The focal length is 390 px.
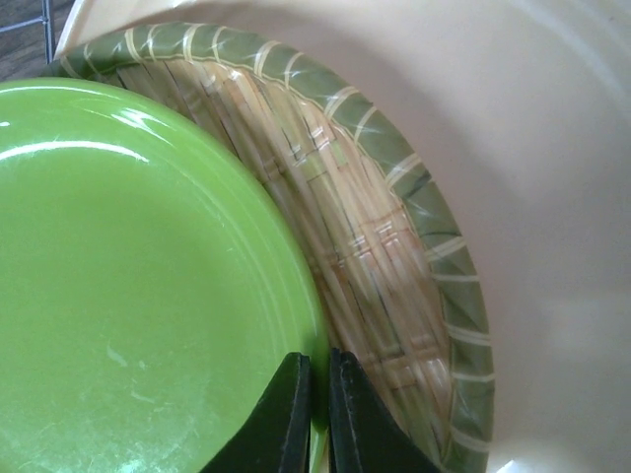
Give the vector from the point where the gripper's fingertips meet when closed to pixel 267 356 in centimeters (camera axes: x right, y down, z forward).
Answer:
(-1.4, -0.1, 1.3)

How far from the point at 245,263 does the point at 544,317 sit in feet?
0.250

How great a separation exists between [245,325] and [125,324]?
40mm

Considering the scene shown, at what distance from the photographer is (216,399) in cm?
11.3

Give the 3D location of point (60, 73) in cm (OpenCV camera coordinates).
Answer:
(-8.0, -5.2, 12.0)

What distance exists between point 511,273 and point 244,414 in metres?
0.081

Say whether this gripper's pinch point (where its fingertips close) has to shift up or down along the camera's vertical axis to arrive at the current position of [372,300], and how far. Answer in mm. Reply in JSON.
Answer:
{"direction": "up", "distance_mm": 20}

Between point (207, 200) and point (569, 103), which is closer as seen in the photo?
point (569, 103)

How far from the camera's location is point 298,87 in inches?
3.50

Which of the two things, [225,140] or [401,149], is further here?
[225,140]

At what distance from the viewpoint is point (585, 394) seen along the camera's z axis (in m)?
0.086

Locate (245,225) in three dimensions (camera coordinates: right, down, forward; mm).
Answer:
(-19, -3, 104)

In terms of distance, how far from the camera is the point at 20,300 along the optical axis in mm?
123

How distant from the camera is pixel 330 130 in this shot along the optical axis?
3.59 inches

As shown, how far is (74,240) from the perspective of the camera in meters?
0.125

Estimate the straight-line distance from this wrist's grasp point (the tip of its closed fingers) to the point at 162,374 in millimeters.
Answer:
53

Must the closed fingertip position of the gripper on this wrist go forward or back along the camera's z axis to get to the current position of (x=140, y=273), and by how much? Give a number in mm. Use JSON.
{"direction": "forward", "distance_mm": 26}

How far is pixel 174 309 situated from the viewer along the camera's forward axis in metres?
0.118

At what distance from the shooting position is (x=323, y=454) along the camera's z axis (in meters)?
0.085

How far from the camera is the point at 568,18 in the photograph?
8.1 cm

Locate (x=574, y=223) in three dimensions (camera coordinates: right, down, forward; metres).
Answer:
(0.057, -0.003, 0.083)

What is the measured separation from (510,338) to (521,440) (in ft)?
0.084

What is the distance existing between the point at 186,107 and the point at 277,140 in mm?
31

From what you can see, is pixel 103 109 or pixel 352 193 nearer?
pixel 352 193

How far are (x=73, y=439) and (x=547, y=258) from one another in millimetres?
140
